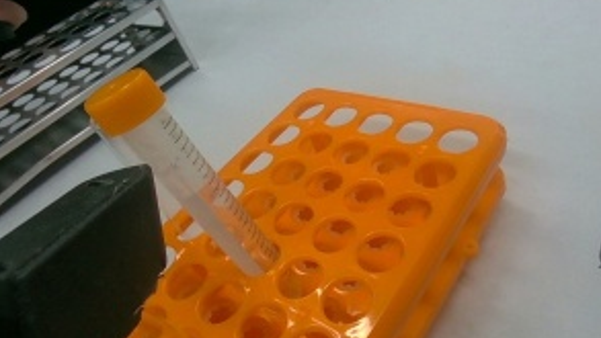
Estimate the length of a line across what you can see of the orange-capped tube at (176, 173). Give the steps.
Real span: about 8.4 cm
Edges: (109, 82), (249, 273)
Span in pixels = sqrt((249 - 109)^2 + (273 - 82)^2) = 237 px
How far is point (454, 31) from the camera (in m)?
0.368
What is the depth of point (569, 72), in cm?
29.1
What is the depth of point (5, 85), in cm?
33.6
